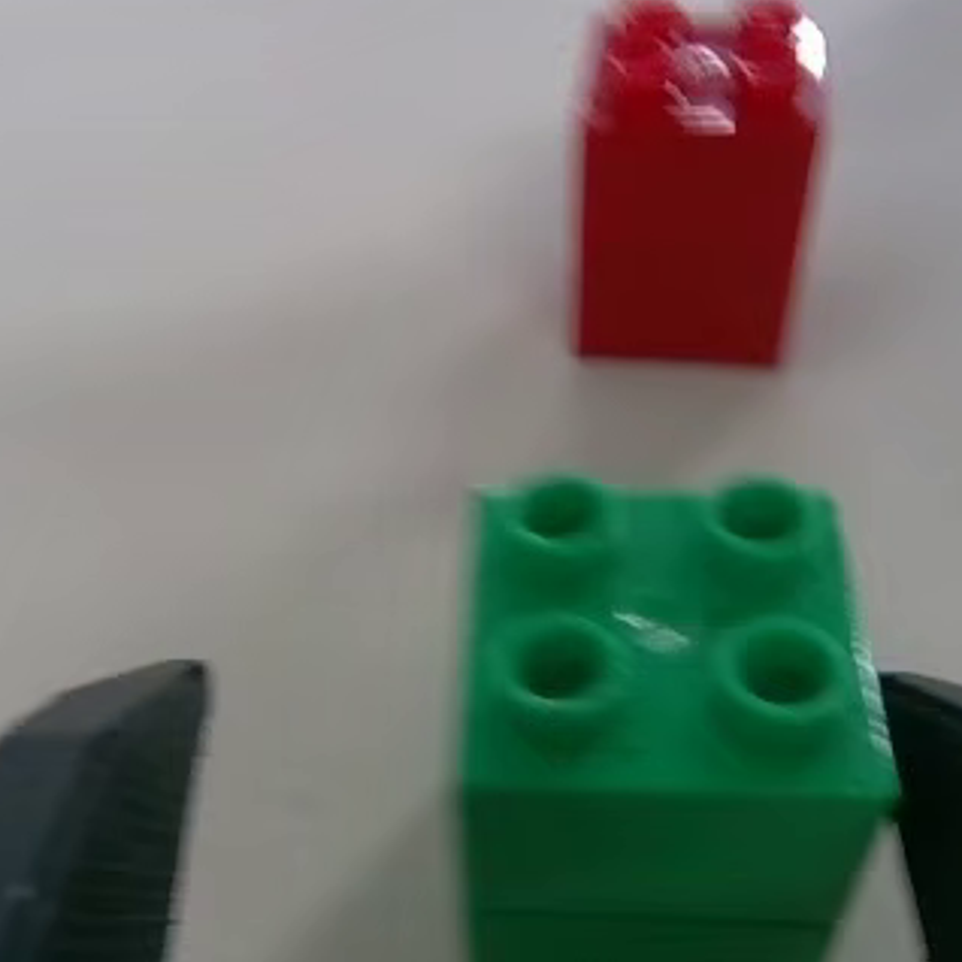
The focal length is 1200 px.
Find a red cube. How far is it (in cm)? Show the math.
Position in the image: (703, 107)
Opposite edges: (688, 358), (707, 20)
Apparent size = √((707 - 688)² + (358 - 20)²) = 339 px
Actual size ≈ 4.9 cm
Depth = focal length × actual size / apparent size = 1200 × 4.9 / 339 = 17.3 cm
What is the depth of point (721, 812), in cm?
8.7
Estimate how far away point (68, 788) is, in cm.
7.3
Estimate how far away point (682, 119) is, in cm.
16.4
